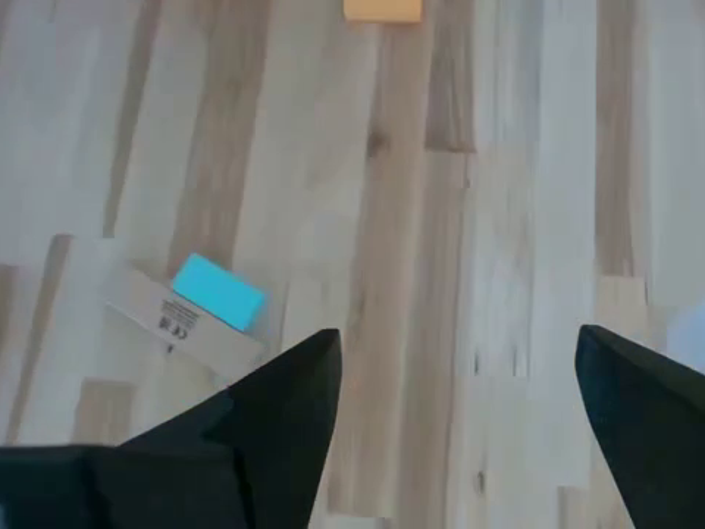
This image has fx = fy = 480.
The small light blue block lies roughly 26.8 centimetres from the fingertips.
